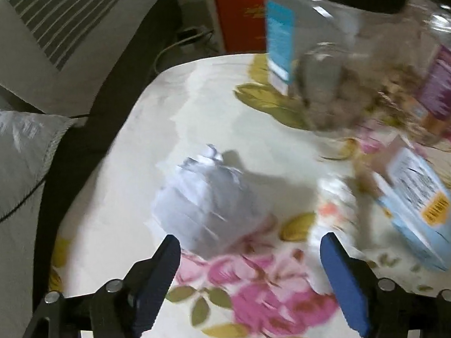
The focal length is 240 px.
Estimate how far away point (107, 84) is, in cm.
42.7
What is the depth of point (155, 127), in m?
0.260
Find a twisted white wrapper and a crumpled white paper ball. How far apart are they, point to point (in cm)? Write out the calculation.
Twisted white wrapper: pixel (336, 201), depth ≈ 16.6 cm
Crumpled white paper ball: pixel (209, 201), depth ≈ 13.9 cm
Offset across the image ≈ 8.8 cm
Depth offset = 16.6 - 13.9 = 2.7 cm
Distance = √(offset across the image² + depth offset²) = √(8.8² + 2.7²) = 9.2 cm
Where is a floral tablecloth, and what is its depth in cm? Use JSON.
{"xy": [255, 327], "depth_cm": 16.4}
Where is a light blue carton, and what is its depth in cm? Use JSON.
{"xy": [428, 216], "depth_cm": 15.5}
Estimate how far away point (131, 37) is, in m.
0.483
